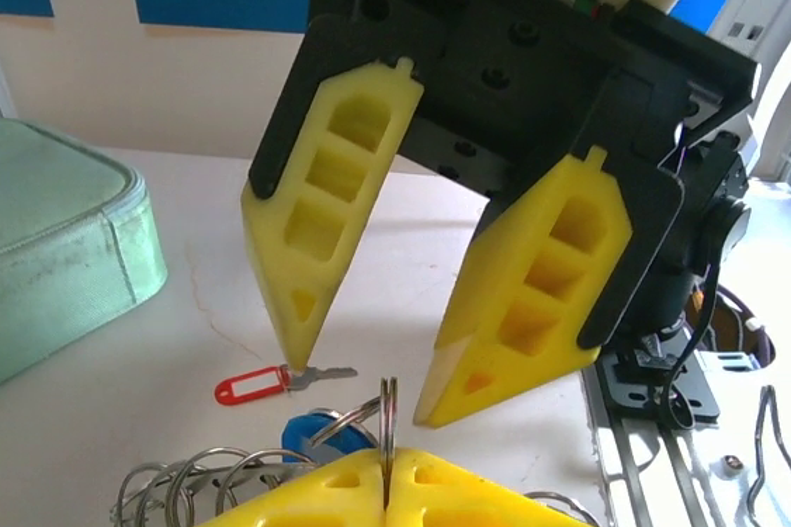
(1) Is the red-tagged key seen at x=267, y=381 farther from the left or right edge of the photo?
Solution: right
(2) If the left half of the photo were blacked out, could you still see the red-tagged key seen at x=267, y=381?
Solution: no
